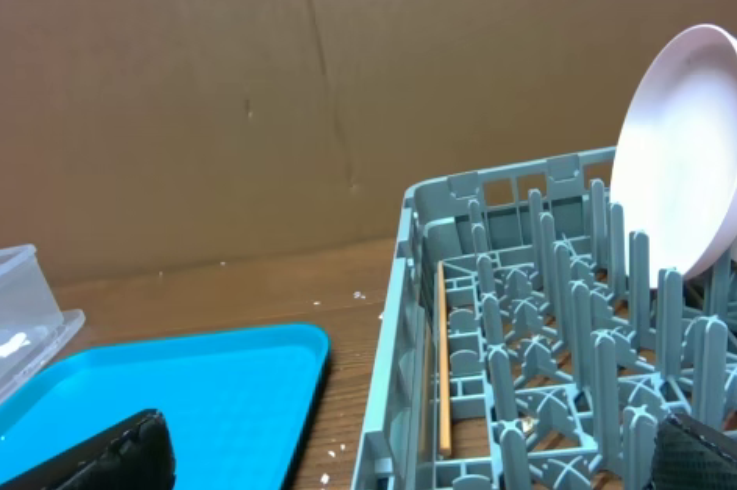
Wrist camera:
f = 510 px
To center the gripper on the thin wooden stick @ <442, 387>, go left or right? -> right
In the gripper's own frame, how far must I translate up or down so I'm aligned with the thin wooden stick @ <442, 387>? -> down: 0.153 m
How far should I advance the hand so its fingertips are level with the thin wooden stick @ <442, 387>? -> 0.202 m
